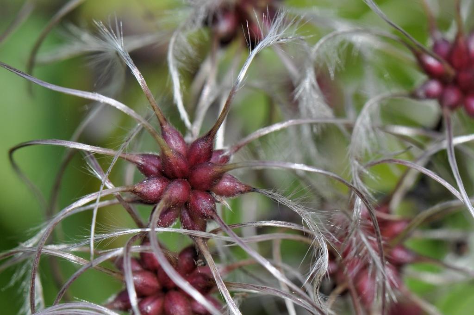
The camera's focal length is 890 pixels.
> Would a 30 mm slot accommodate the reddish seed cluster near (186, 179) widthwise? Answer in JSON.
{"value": true}
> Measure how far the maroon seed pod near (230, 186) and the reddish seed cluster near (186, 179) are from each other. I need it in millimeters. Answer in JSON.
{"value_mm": 4}
